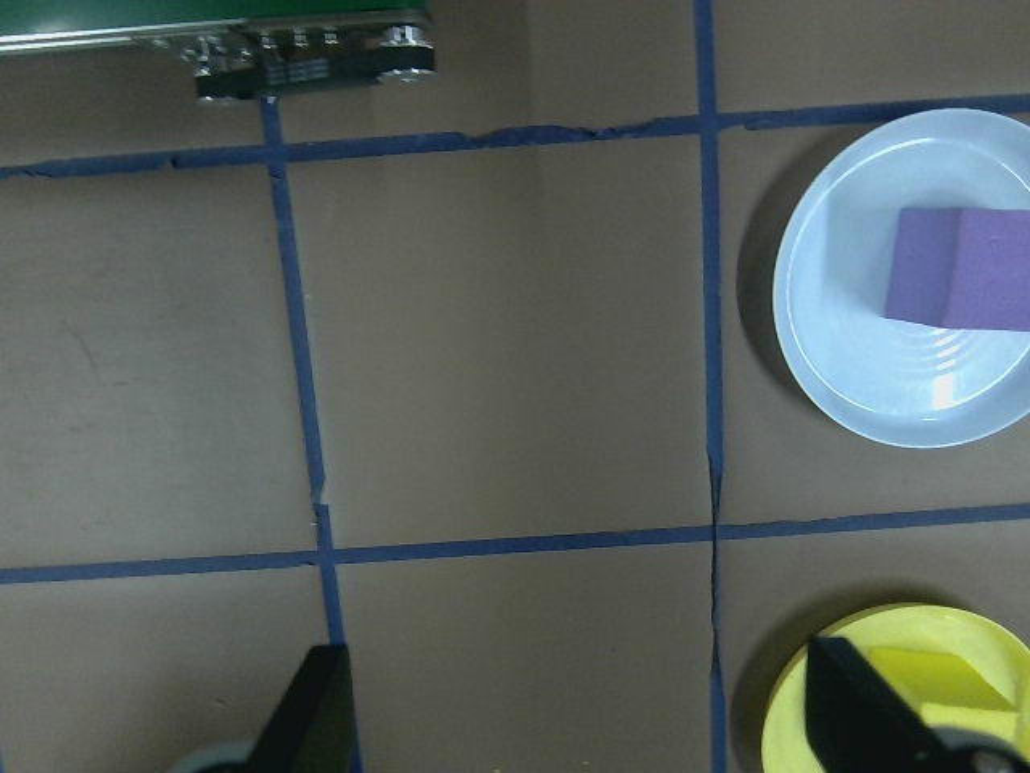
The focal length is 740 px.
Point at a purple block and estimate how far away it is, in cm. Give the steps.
Location: (959, 274)
Edges: (957, 328), (961, 208)
Apparent span = sqrt((961 - 957)^2 + (328 - 208)^2) = 120 px
Real span: about 5.9 cm
Depth = focal length * real span / apparent span = 740 * 5.9 / 120 = 36.4 cm
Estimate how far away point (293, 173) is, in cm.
41.7
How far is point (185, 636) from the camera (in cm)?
47.5
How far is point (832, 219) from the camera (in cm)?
41.6
